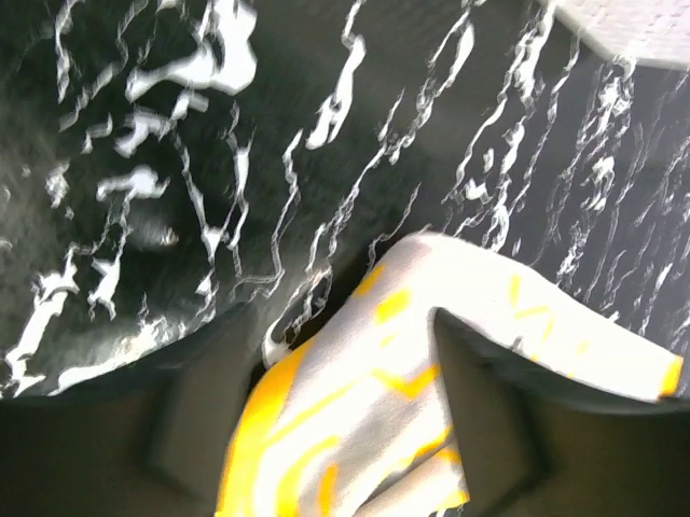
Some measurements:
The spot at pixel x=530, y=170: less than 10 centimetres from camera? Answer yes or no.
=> no
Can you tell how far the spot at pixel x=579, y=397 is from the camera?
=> Maybe 7.1 centimetres.
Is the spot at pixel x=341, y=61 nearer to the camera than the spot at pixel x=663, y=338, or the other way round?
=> The spot at pixel x=341, y=61 is closer to the camera.
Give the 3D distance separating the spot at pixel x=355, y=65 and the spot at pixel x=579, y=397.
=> About 16.9 centimetres apart.
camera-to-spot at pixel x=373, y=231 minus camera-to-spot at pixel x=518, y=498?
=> 13.4 centimetres more distance.
